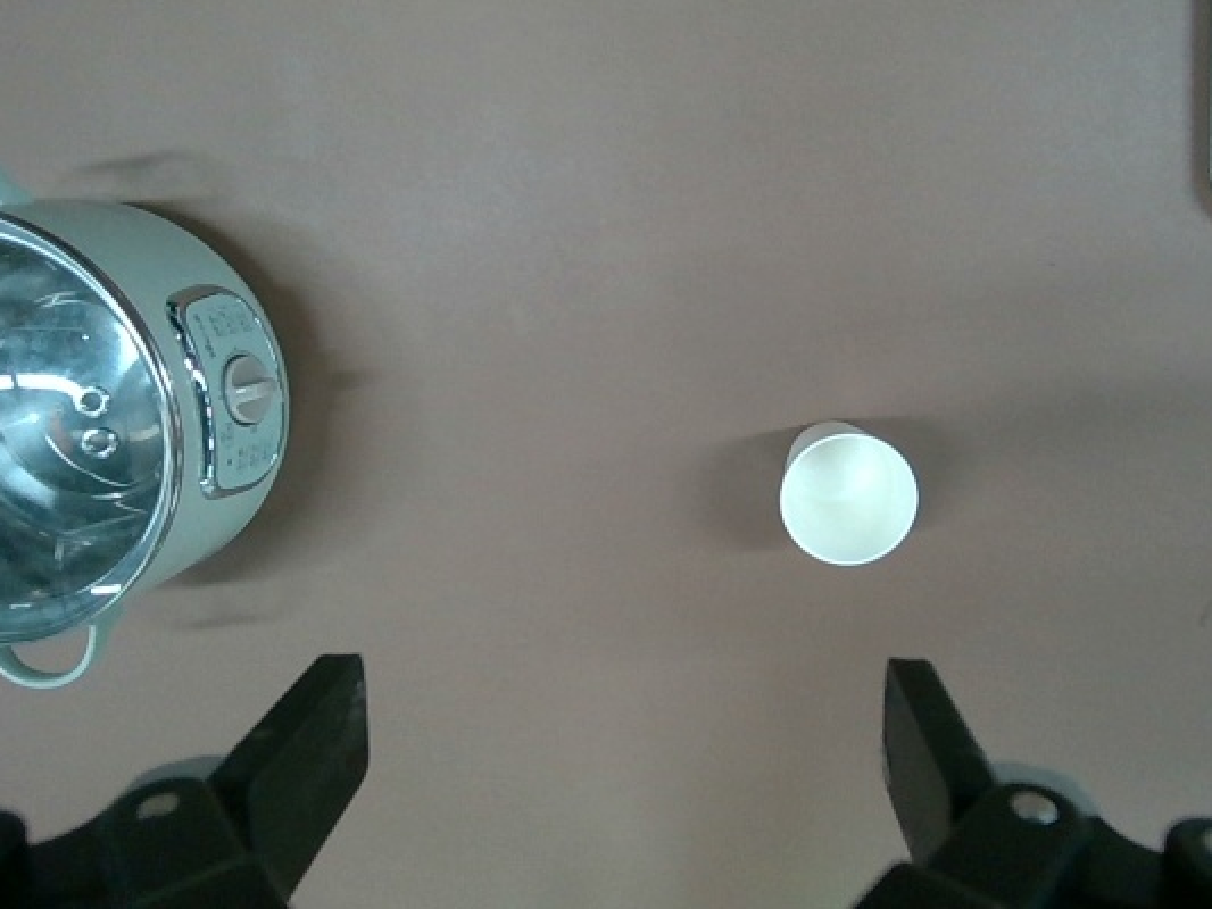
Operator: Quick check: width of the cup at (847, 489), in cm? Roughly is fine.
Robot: It's about 8 cm across.
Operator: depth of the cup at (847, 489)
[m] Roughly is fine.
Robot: It's 0.49 m away.
